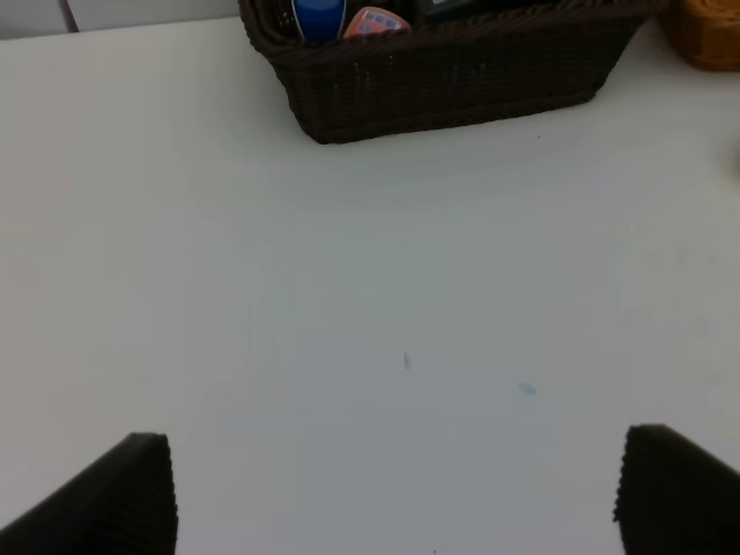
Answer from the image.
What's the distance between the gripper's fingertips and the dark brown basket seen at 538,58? 0.395 m
